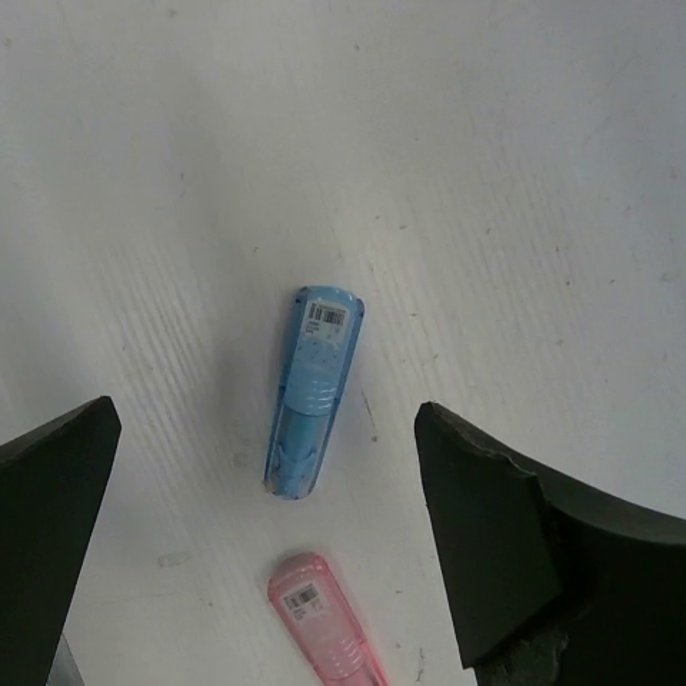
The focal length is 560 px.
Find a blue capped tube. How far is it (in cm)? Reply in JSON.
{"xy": [316, 389], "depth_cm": 21.2}
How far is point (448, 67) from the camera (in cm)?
21.1
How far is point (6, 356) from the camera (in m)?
0.23
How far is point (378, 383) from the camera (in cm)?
22.5
